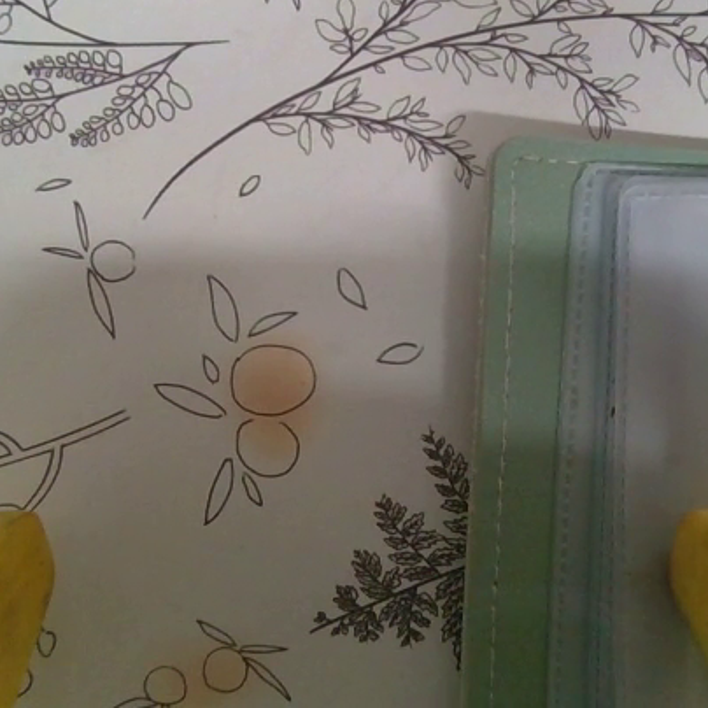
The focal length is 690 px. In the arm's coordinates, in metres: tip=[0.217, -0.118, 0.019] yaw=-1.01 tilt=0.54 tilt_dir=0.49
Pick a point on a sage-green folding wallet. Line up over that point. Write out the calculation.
Sage-green folding wallet: at (545, 637)
Where the gripper would land: (384, 522)
Gap right in the image ≈ 0.023 m
Gap up in the image ≈ -0.017 m
Image right, in the arm's axes = (cos(yaw), sin(yaw)) = (cos(-1.01), sin(-1.01)) = (0.532, -0.847)
Image up, in the arm's axes = (-sin(yaw), cos(yaw)) = (0.847, 0.532)
Move = gap right × image right + gap up × image up = 0.023 × (0.532, -0.847) + (-0.017) × (0.847, 0.532) = (-0.002, -0.029) m
Goal = tip + move = (0.217, -0.118) + (-0.002, -0.029) = (0.215, -0.147) m
Length of the move = √((-0.002)² + (-0.029)²) = 0.029 m
Lined up before moving (within 0.02 m)? 0.029 ≥ 0.02, so no
